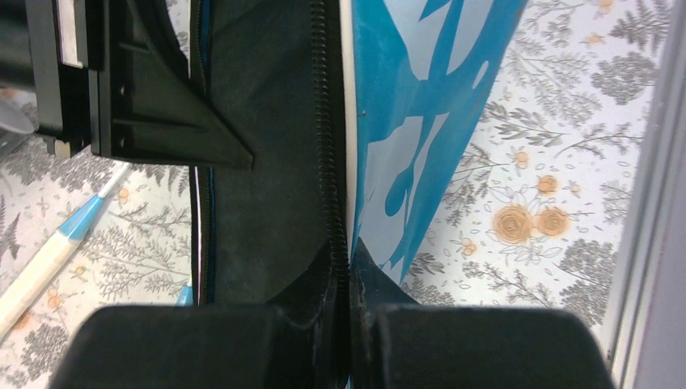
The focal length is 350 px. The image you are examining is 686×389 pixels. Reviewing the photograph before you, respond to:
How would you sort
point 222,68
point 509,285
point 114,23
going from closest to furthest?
1. point 114,23
2. point 222,68
3. point 509,285

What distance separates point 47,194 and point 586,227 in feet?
1.882

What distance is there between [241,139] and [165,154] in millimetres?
45

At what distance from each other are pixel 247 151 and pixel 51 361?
349mm

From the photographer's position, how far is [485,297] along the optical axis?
0.358 metres

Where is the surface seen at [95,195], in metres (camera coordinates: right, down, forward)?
(-0.268, -0.003, 0.369)

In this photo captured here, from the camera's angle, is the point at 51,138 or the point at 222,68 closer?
the point at 51,138

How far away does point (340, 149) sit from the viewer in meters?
0.108

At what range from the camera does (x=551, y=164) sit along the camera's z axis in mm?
364

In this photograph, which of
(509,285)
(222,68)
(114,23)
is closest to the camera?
(114,23)

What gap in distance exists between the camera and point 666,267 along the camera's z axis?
1.206 feet

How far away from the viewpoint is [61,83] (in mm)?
163

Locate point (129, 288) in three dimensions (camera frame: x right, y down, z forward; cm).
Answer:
(-23.0, 9.5, 36.7)

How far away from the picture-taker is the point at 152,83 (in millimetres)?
188

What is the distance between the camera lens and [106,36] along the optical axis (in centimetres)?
16.5

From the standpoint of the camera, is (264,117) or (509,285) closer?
(264,117)

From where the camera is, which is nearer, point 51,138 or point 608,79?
point 51,138

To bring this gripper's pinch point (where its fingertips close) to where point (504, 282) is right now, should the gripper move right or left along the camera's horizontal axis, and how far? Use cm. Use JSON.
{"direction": "right", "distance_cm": 16.3}

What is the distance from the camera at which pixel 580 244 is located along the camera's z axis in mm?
358

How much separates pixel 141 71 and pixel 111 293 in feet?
0.938

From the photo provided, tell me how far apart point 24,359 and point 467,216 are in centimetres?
48.8

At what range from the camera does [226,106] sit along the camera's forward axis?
8.50 inches

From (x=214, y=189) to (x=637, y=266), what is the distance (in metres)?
0.420

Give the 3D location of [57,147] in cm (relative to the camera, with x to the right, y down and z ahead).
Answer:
(-14.1, -2.5, 16.9)

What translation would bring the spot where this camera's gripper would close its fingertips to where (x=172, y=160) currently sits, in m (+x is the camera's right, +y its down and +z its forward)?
(-0.104, -0.041, 0.060)

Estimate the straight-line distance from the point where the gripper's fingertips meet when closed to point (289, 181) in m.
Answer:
0.090

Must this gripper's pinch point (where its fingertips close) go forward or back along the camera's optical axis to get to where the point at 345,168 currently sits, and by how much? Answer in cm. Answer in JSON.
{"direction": "back", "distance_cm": 4.0}
